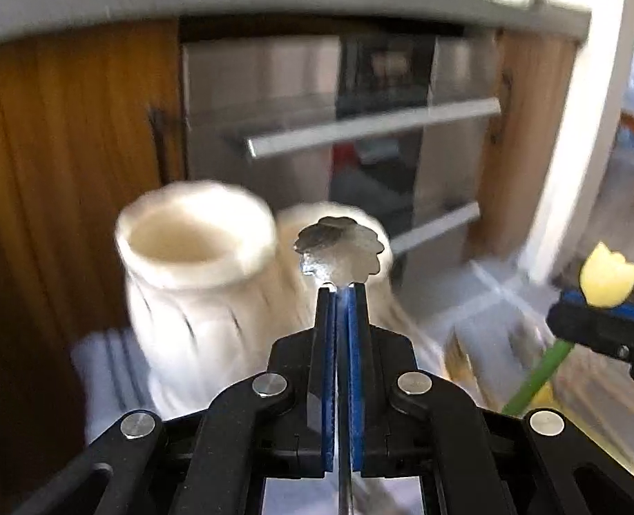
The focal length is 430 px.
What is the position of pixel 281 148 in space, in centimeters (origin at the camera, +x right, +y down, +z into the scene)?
(-3.9, -11.8, 45.1)

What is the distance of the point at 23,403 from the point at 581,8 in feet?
4.67

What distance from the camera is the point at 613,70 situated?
2.764 feet

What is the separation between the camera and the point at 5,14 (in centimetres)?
22.7

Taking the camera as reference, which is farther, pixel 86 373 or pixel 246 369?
pixel 86 373

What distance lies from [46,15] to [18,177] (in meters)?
0.16

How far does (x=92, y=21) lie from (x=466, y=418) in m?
0.37

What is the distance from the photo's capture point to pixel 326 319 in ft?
0.35

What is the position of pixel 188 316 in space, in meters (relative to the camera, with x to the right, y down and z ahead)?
(-0.063, 0.030, 0.203)

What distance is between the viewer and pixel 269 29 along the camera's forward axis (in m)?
0.48

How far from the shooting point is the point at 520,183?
99.4cm

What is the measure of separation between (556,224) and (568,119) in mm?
322

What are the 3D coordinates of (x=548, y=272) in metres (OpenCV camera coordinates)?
(0.734, 0.067, 1.217)

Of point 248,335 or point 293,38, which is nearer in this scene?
point 248,335

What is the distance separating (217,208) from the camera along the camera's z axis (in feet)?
0.81

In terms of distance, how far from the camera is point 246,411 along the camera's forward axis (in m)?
0.08

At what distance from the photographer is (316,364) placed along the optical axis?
0.09 meters

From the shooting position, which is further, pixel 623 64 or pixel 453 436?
pixel 623 64

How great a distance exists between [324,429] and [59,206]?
0.40 m

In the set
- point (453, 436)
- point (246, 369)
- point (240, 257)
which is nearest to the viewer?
point (453, 436)

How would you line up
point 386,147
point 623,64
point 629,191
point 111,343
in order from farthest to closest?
1. point 629,191
2. point 623,64
3. point 386,147
4. point 111,343

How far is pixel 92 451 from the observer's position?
2.51 inches

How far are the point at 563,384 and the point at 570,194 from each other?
0.96 meters
